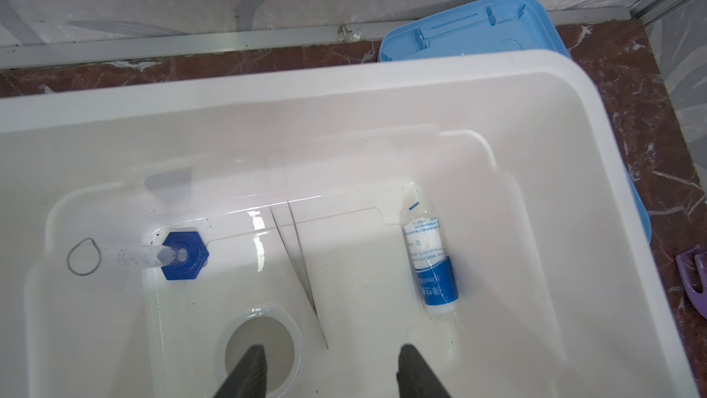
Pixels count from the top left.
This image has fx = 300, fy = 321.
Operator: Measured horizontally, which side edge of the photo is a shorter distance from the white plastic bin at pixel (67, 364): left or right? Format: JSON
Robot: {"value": "left"}
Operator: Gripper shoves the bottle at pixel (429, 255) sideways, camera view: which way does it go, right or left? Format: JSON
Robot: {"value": "right"}
